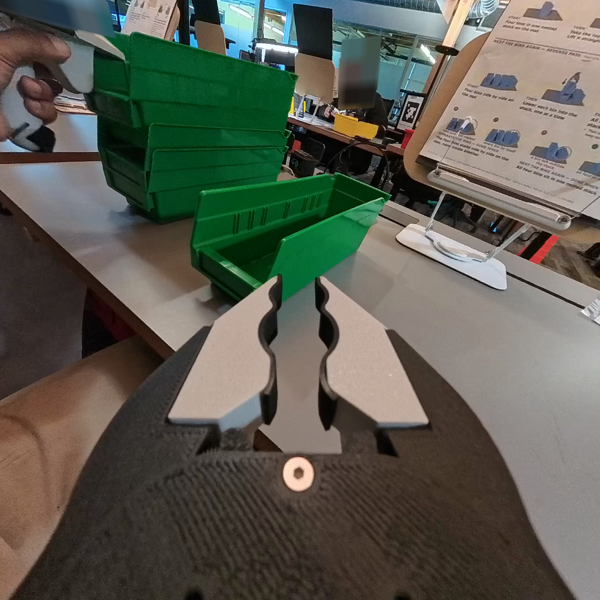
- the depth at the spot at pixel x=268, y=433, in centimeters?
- 18.8 centimeters
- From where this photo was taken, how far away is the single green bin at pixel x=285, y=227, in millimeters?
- 371 millimeters
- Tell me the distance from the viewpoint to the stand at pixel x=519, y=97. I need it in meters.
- 0.385 meters
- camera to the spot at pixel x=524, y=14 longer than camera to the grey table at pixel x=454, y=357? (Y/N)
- Y
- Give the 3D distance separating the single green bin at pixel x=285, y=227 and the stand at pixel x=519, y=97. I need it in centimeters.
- 41.1 centimeters
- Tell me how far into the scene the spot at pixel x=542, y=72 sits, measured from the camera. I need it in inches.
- 14.7 inches
